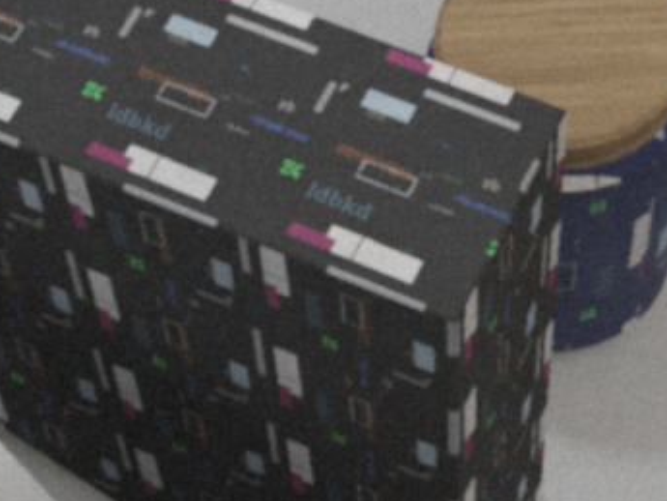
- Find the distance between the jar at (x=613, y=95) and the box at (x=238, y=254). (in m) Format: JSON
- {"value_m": 0.162}
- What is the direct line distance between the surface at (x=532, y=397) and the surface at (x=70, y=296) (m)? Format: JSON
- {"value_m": 0.135}
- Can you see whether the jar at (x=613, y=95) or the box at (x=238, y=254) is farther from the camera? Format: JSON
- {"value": "jar"}
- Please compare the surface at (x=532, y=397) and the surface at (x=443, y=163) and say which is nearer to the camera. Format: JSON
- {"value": "surface at (x=443, y=163)"}
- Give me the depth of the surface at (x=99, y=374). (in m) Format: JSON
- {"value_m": 0.675}
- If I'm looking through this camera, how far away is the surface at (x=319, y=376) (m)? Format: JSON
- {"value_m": 0.607}
